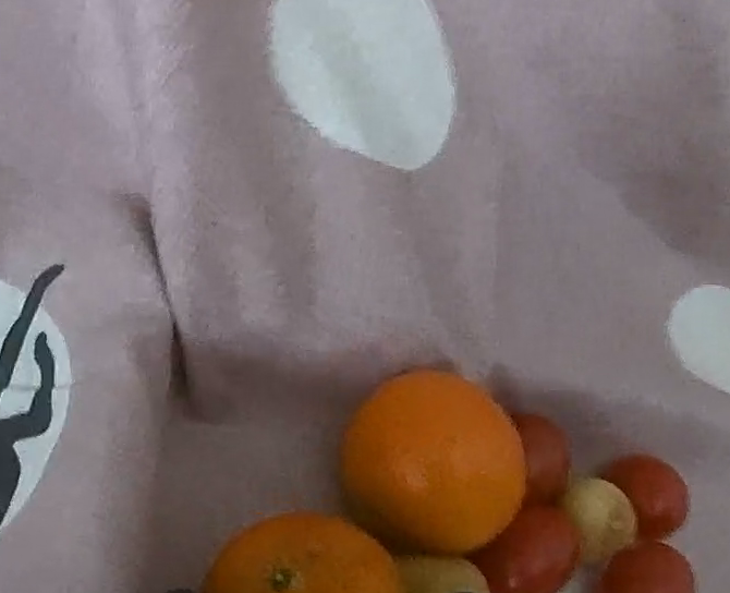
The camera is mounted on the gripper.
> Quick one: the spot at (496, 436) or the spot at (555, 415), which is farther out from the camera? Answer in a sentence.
The farther one is the spot at (555, 415).
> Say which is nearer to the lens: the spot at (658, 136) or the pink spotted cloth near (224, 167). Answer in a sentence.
I'd say the pink spotted cloth near (224, 167).
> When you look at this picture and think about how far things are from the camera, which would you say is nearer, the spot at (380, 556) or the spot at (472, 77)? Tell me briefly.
Should be the spot at (380, 556).
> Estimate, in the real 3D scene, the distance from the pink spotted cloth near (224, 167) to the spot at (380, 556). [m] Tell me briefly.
roughly 0.089 metres
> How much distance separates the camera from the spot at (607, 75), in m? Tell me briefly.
Approximately 0.215 metres.
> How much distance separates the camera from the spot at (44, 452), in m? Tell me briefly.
0.122 metres or so.
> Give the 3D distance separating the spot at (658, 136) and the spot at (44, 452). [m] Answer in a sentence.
The distance is about 0.221 metres.
